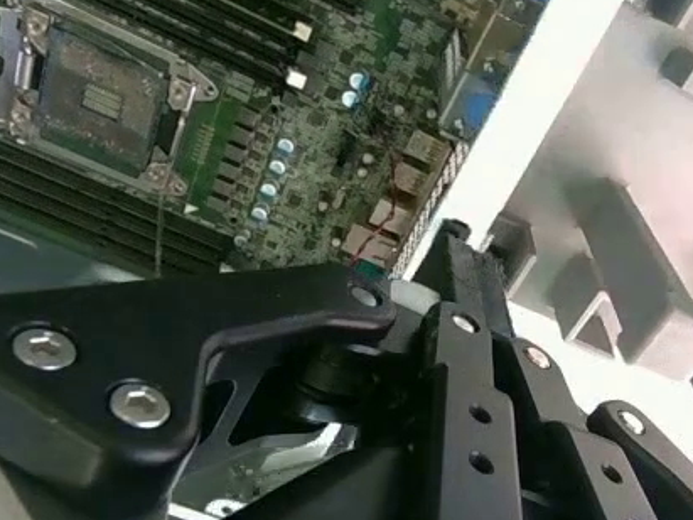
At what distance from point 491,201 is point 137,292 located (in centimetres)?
12.5

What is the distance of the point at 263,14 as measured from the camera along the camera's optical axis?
1.055ft

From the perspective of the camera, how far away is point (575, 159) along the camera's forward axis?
349 millimetres

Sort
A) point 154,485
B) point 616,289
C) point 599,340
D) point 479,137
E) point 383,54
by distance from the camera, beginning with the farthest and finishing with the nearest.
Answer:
point 599,340
point 383,54
point 616,289
point 479,137
point 154,485

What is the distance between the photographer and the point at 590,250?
33.6 centimetres

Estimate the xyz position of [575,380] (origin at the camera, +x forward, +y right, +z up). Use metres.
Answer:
(0.418, 0.149, -0.078)

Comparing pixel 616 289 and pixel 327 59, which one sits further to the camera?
pixel 327 59

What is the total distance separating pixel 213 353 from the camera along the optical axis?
87 mm

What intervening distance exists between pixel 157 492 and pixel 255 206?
0.300 m

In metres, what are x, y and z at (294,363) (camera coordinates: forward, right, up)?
(0.105, -0.008, -0.016)

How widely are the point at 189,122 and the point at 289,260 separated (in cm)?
9.0

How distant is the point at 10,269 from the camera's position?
0.364m

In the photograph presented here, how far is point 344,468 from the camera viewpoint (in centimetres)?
8.2

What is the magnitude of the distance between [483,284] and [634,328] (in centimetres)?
12.6

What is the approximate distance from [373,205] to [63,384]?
279 mm

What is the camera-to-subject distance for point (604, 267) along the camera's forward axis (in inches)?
12.21

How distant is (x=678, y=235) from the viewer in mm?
360

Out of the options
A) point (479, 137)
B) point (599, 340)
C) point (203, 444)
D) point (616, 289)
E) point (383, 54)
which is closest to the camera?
point (203, 444)

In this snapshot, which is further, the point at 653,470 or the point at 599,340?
the point at 599,340

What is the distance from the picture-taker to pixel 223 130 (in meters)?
0.352

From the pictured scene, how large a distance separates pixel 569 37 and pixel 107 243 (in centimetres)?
29.4

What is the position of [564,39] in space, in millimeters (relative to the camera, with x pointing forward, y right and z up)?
(169, 56, 56)

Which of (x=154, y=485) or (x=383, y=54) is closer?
(x=154, y=485)
